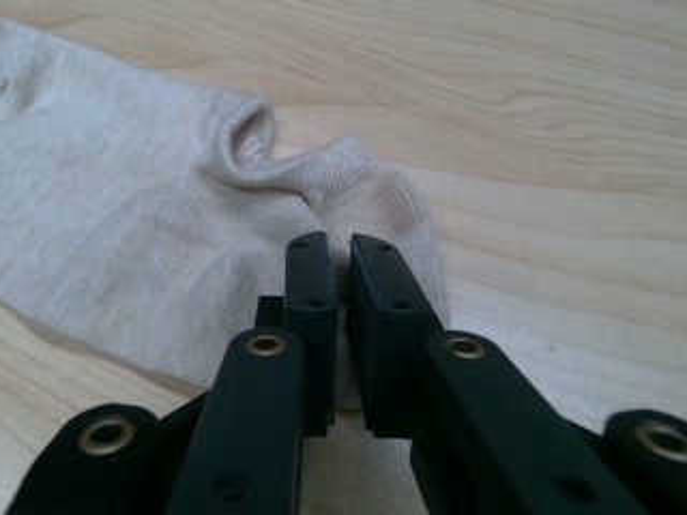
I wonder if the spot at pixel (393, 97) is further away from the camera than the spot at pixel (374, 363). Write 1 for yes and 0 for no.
1
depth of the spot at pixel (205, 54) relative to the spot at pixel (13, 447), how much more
6.2 cm
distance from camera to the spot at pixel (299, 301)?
7.5 cm
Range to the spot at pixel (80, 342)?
9.3 cm
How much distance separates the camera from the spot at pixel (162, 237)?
9.7 cm
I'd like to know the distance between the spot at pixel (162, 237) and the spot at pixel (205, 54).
8.4 cm
